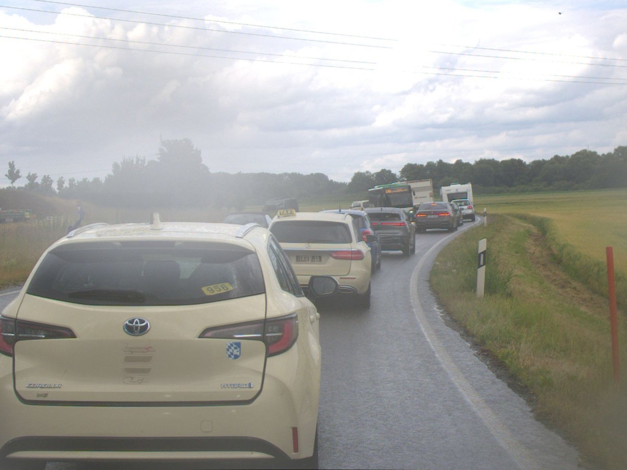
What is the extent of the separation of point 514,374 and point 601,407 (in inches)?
101

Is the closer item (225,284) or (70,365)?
(70,365)

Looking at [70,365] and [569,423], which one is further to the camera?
[569,423]

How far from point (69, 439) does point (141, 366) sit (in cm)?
48

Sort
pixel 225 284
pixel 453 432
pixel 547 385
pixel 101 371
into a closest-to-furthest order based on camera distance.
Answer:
pixel 101 371 < pixel 225 284 < pixel 453 432 < pixel 547 385

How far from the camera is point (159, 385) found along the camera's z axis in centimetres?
634

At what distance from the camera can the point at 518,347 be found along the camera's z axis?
14392 millimetres

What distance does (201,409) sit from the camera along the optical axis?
6.28 m

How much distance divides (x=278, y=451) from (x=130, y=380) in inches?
30.6

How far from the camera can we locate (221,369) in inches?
249

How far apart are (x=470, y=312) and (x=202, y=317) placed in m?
12.5

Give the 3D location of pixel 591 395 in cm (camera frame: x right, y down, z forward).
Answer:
(217, 125, 1052)

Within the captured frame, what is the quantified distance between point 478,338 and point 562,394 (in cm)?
560

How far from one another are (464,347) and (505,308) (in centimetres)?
335

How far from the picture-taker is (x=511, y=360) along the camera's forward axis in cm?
1315

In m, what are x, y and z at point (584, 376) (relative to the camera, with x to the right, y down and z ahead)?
(2.31, 1.20, 11.46)

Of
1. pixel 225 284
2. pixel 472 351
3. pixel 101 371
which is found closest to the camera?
pixel 101 371

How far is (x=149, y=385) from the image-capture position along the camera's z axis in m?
6.34

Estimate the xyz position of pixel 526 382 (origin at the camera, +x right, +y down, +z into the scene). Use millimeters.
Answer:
(1844, 1271, 11637)

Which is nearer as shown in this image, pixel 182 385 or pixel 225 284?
pixel 182 385

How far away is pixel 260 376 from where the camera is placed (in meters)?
6.34

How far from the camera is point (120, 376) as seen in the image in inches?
248

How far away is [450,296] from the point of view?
22796mm
